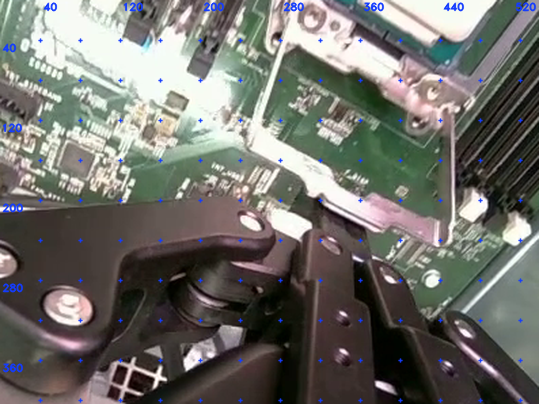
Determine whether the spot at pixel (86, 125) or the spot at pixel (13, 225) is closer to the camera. The spot at pixel (13, 225).
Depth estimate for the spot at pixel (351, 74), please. Roughly 18.4 cm.
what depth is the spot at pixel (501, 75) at Roughly 18.1 cm.
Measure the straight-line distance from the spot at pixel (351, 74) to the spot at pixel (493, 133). Roughly 5.5 cm.
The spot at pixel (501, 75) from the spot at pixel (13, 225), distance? Roughly 16.0 cm.
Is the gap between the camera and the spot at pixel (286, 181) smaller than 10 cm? No.
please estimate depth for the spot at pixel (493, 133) Roughly 19.0 cm.
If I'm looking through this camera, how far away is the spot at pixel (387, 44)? Roughly 17.4 cm.
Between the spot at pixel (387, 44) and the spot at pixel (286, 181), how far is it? Roughly 6.0 cm.
